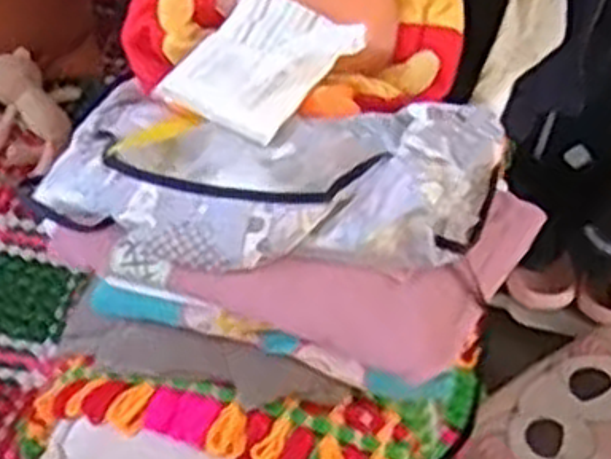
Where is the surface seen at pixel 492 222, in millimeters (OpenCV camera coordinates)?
(134, -5, 800)

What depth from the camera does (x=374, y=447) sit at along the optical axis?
79.2 cm

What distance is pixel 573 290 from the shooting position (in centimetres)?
131.3

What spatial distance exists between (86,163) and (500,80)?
0.347 metres

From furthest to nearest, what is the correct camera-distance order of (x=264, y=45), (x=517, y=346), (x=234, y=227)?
(x=517, y=346) > (x=264, y=45) > (x=234, y=227)

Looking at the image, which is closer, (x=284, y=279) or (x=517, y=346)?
(x=284, y=279)

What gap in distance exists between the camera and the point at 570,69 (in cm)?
96.1

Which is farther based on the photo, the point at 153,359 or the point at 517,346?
the point at 517,346

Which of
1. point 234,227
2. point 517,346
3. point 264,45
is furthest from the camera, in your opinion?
point 517,346

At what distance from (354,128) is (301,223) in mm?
99

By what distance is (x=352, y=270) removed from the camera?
2.494 ft

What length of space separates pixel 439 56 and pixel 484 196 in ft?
0.444

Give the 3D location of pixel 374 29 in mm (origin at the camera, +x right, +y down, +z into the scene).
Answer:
(55, -159, 884)

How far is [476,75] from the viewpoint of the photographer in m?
0.910

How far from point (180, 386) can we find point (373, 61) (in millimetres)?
300

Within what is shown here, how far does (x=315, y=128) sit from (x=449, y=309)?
0.537 feet

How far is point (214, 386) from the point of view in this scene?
0.793 meters

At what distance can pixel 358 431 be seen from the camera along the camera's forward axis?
0.793 m

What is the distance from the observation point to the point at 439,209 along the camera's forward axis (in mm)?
761

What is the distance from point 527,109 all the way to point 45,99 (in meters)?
0.535

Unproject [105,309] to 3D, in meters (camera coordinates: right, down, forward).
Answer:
(-0.151, 0.061, 0.825)

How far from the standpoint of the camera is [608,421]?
117.7 cm

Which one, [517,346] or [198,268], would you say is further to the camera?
[517,346]
